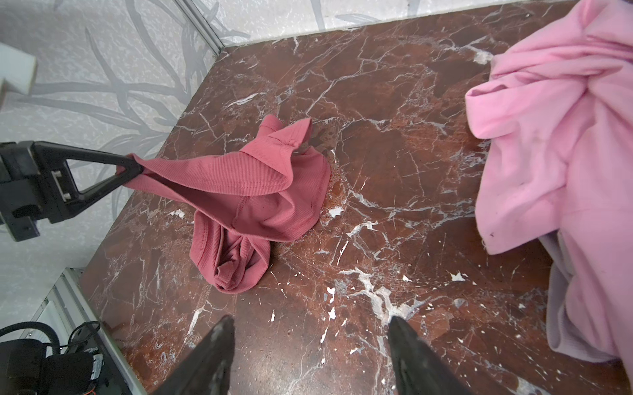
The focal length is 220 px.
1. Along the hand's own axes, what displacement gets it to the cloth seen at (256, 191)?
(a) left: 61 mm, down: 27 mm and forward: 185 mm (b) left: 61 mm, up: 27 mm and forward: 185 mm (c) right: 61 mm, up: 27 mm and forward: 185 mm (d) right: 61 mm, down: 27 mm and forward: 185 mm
a
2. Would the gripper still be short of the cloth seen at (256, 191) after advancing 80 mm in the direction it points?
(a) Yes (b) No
a
